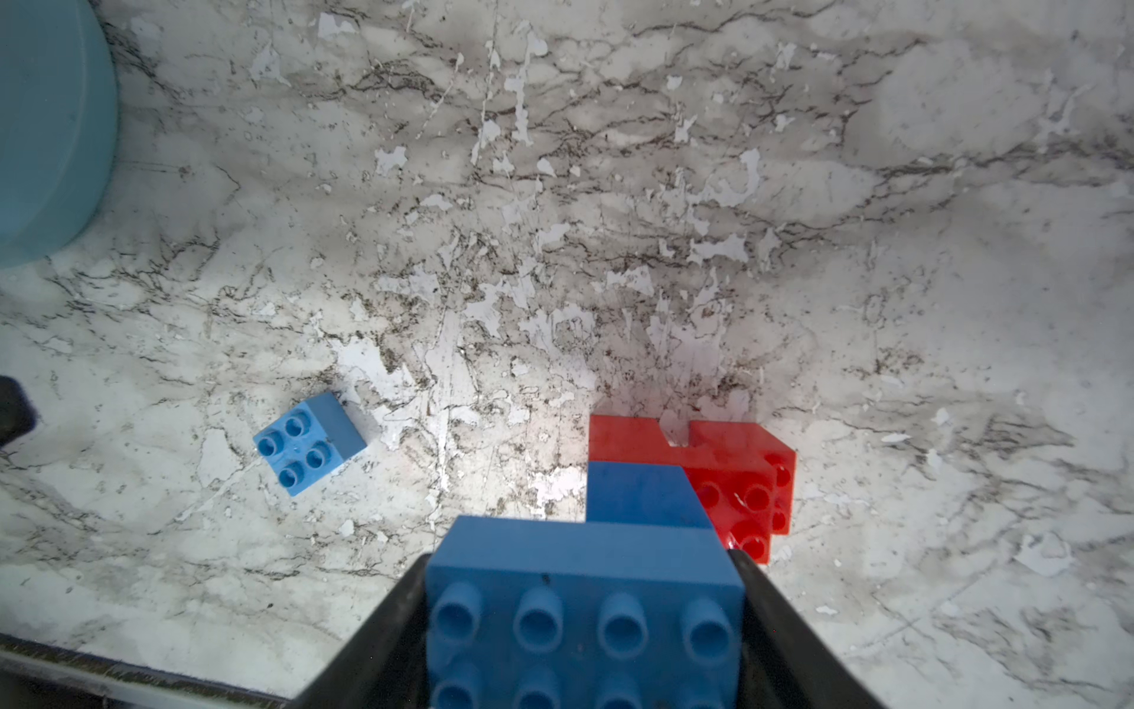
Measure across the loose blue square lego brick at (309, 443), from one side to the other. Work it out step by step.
Real span ≈ 3.1 cm
Opposite edges: (288, 412), (329, 473)
Span in the image = sqrt((329 - 288)^2 + (473 - 412)^2) = 73 px
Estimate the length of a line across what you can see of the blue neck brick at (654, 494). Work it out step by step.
Real span ≈ 3.0 cm
Opposite edges: (587, 491), (698, 497)
Span in the image = sqrt((698 - 587)^2 + (497 - 491)^2) = 111 px
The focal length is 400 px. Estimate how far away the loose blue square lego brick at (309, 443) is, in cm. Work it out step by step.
Distance = focal length * real span / span in the image = 400 * 3.1 / 73 = 17.0 cm
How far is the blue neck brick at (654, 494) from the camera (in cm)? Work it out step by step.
Distance = focal length * real span / span in the image = 400 * 3.0 / 111 = 10.8 cm
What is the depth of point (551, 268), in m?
0.180
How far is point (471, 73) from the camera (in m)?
0.175
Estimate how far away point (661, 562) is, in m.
0.071
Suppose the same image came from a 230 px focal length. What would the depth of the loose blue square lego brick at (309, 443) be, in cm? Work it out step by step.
Distance = focal length * real span / span in the image = 230 * 3.1 / 73 = 9.8 cm
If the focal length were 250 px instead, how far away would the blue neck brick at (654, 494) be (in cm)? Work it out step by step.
Distance = focal length * real span / span in the image = 250 * 3.0 / 111 = 6.8 cm
